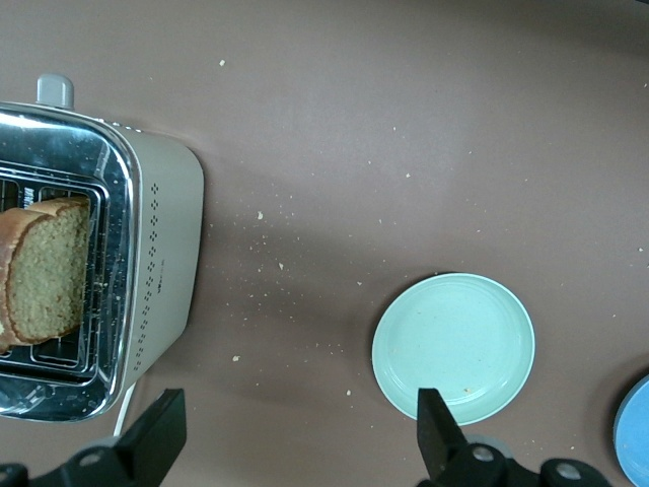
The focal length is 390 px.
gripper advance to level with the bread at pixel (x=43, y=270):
11.8 cm
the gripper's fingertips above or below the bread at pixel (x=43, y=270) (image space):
below
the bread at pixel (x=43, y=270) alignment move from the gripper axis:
19.4 cm to the left, 3.6 cm up
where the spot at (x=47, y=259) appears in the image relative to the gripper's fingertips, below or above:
above
